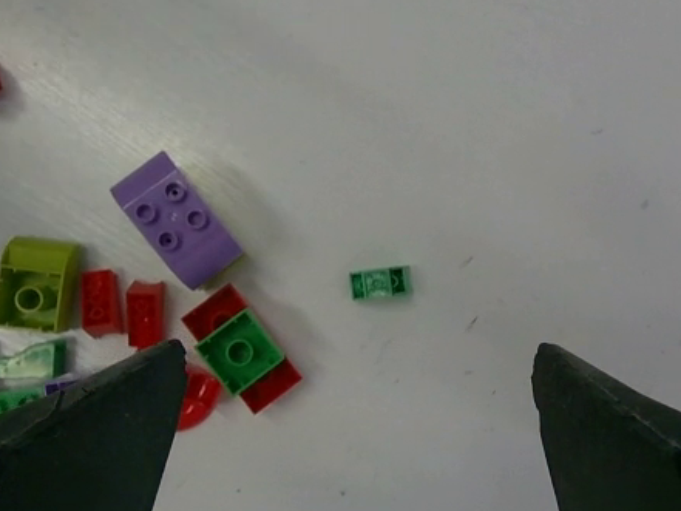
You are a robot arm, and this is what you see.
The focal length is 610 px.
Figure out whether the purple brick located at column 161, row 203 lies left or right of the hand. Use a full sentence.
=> Relative to the gripper, the purple brick located at column 161, row 203 is on the left.
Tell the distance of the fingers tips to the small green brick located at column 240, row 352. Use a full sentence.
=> The straight-line distance between the gripper tips and the small green brick located at column 240, row 352 is 0.170 metres.
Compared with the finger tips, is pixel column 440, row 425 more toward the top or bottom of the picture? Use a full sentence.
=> Pixel column 440, row 425 is closer to the bottom edge than the finger tips.
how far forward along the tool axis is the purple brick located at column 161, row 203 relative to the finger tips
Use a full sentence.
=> Along the gripper's pointing direction, the purple brick located at column 161, row 203 lies ahead of the fingertips by 0.123 metres.
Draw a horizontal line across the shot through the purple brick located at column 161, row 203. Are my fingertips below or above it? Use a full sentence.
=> The fingertips appear below the purple brick located at column 161, row 203 in the shot.
